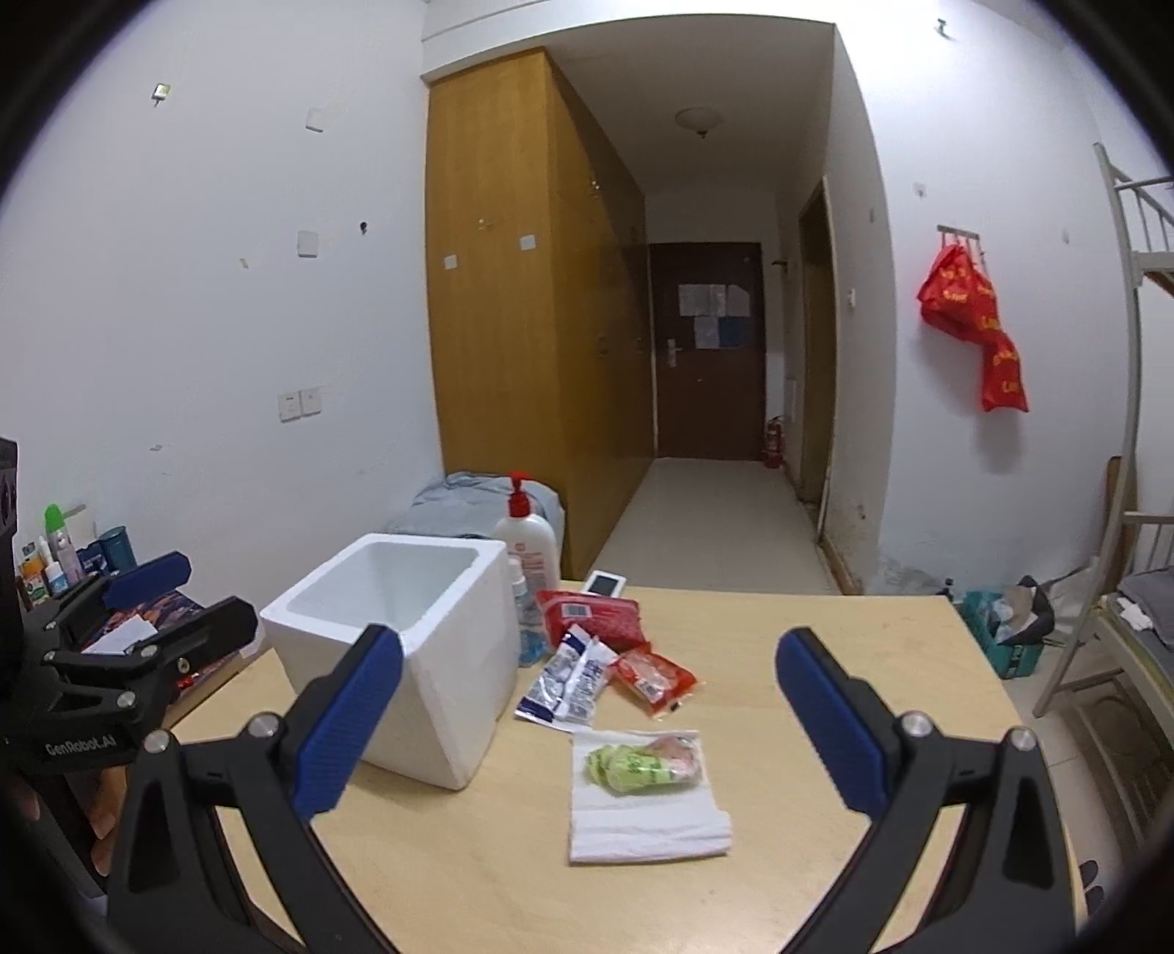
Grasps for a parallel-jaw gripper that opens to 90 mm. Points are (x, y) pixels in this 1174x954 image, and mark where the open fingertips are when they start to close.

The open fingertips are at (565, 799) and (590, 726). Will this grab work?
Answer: No

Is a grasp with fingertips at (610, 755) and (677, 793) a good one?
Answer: No

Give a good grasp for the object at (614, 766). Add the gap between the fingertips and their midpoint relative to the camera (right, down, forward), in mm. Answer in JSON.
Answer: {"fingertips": [[634, 740], [656, 813]], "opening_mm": 84, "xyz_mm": [47, 231, 325]}

